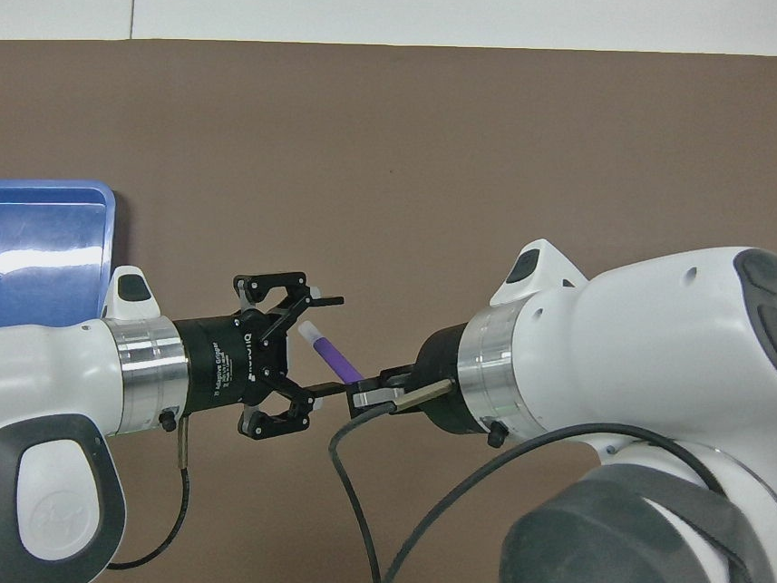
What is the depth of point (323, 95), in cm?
92.7
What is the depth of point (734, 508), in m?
0.262
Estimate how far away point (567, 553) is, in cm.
24.7
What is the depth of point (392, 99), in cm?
92.8
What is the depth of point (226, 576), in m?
0.822
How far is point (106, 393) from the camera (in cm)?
42.7
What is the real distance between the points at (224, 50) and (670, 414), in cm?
85.5
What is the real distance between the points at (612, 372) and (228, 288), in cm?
68.2
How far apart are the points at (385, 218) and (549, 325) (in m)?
0.587
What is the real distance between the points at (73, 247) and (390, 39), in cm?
55.3
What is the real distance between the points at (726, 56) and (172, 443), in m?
0.983
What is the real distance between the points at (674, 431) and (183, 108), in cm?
84.0
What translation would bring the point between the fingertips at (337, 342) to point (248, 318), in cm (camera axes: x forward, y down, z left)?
-7.6, -2.7, 7.0
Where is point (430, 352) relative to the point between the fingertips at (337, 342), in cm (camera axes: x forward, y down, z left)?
-19.1, -1.1, -7.8
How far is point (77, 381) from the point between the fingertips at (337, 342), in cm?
24.9
